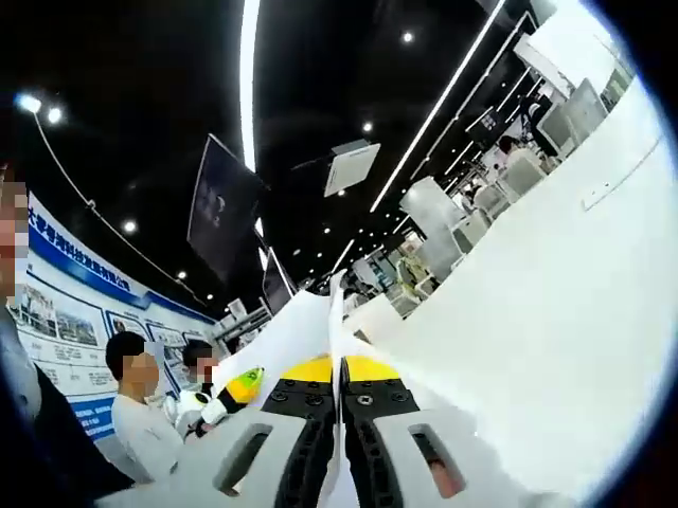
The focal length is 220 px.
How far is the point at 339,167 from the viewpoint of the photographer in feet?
10.231

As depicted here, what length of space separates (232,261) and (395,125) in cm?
373.6

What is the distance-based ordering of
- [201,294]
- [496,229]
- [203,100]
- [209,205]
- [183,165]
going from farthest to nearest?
[201,294] > [183,165] > [203,100] > [209,205] > [496,229]

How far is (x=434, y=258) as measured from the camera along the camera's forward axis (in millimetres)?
2367

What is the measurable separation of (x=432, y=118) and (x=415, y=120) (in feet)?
1.131

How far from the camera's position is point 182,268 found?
313.0 cm

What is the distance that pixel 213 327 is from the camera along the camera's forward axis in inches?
167.89

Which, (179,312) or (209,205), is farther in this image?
(179,312)

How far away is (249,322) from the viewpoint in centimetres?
451.0

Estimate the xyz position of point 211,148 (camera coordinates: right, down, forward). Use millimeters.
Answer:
(-449, -381, 622)

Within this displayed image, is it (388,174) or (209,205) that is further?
(388,174)

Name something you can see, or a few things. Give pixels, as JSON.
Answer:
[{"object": "broad white sheet", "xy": [530, 318]}]

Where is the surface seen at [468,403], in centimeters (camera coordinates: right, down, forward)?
(10.0, 11.3, 12.2)

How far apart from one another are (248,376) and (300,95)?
265.7cm

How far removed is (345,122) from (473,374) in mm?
3301

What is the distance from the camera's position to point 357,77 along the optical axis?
2.095 meters

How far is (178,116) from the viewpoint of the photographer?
1.334 meters

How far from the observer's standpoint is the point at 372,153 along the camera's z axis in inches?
128.14
